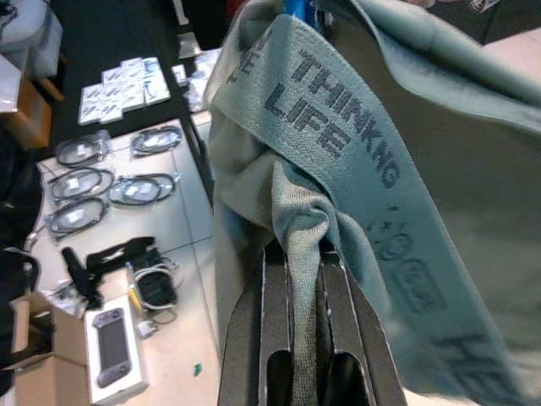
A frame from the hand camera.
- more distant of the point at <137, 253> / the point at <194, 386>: the point at <137, 253>
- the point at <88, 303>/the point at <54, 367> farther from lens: the point at <88, 303>
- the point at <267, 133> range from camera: 93 millimetres
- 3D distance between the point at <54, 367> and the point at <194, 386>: 297 millimetres
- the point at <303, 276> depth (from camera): 79 millimetres
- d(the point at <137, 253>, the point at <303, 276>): 959 millimetres
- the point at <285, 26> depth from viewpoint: 90 millimetres
